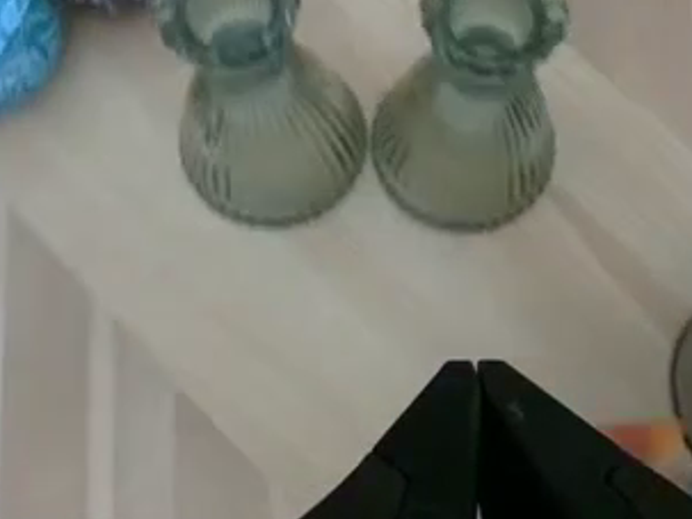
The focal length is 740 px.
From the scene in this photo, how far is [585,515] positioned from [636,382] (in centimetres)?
20.8

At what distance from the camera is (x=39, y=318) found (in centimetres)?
42.1

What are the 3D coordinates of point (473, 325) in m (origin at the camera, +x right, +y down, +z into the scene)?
(0.046, 0.023, 0.260)

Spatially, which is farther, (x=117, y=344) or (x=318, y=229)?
(x=117, y=344)

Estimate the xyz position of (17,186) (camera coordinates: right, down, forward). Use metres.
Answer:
(-0.121, -0.027, 0.283)

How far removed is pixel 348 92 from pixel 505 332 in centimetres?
10.3

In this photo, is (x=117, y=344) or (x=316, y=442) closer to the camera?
(x=316, y=442)

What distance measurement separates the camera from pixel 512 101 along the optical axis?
0.222 m

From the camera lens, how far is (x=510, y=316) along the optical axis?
10.23 inches

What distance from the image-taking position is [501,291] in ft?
0.861

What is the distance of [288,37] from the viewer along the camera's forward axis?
20.1 centimetres

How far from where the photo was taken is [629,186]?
0.270 metres

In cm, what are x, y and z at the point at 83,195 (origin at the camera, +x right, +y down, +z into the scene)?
(-9.6, -2.3, 28.0)

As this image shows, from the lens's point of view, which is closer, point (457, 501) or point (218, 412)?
point (457, 501)

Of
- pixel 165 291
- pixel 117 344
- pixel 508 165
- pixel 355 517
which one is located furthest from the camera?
pixel 117 344

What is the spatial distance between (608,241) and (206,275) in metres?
0.146

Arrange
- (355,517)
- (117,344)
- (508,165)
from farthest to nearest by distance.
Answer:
(117,344)
(508,165)
(355,517)

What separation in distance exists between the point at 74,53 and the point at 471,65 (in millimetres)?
173

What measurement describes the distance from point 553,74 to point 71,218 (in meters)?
0.190

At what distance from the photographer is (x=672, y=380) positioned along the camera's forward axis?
250 millimetres

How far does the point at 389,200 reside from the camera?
0.899ft

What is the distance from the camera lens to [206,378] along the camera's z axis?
0.260 meters

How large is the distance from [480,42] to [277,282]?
4.53 inches
